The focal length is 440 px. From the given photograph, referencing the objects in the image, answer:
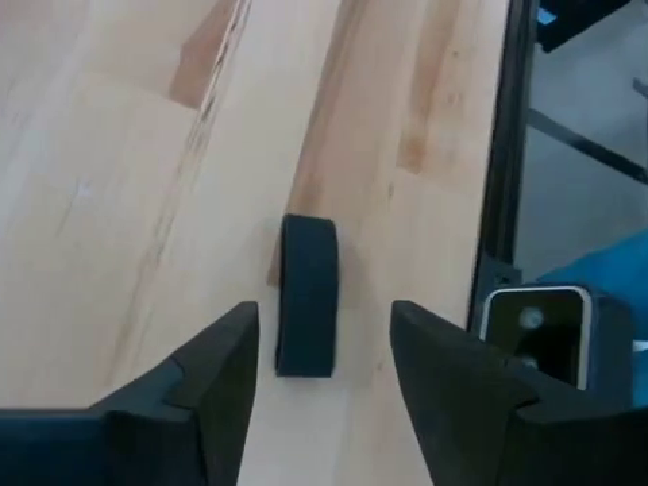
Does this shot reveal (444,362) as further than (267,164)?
No

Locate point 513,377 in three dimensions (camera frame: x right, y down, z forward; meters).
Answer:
(0.029, 0.021, 0.069)

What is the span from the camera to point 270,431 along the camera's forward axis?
0.155 meters

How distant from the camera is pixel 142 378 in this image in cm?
6.4

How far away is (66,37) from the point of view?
150mm

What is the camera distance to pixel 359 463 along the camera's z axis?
167 mm

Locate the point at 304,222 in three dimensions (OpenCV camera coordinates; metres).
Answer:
(-0.008, -0.008, 0.165)

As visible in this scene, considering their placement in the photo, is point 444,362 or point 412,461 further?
point 412,461

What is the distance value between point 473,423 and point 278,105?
0.478ft

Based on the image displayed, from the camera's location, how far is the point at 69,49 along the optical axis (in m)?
0.149

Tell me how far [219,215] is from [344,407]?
8.8 centimetres

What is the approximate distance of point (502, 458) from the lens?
6.3 cm

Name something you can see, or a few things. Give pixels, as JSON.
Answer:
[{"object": "black band", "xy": [308, 293]}]

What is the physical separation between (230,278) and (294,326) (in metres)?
0.030

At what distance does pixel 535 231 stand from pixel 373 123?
1.370m

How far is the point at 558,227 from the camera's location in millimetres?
1471

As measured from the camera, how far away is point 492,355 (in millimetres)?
78

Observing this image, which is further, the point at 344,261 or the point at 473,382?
the point at 344,261
